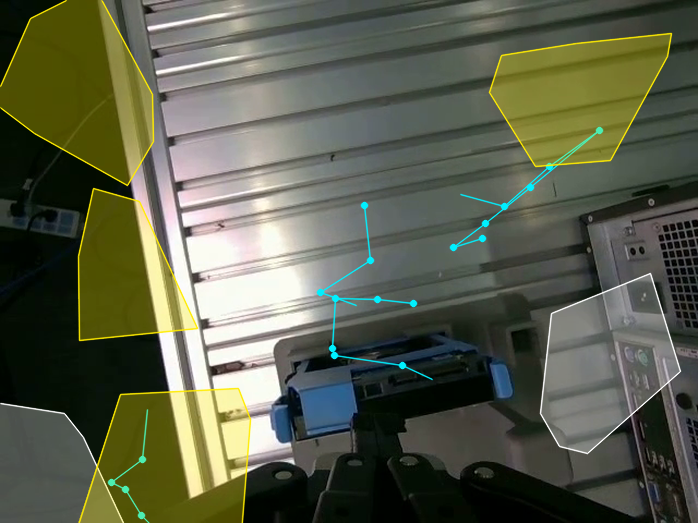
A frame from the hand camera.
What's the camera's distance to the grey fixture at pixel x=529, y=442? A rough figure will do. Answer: Approximately 9 inches.
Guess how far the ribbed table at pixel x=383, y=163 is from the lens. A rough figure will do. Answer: Approximately 15 inches.
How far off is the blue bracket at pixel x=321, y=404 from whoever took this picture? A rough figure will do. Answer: Approximately 8 inches.
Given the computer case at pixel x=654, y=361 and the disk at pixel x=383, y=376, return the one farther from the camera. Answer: The computer case.
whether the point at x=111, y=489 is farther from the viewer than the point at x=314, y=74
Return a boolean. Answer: True
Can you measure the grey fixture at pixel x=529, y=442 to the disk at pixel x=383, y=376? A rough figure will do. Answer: Approximately 3 inches.
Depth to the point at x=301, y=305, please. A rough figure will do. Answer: Approximately 15 inches.
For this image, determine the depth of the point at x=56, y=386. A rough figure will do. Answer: Approximately 45 inches.
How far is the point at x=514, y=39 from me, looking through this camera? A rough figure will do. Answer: Approximately 15 inches.
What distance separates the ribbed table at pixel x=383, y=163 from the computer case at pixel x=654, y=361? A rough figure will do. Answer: Approximately 10 inches.
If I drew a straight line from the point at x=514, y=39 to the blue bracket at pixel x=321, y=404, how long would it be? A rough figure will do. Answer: Approximately 14 inches.
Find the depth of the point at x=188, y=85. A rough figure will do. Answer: Approximately 15 inches.
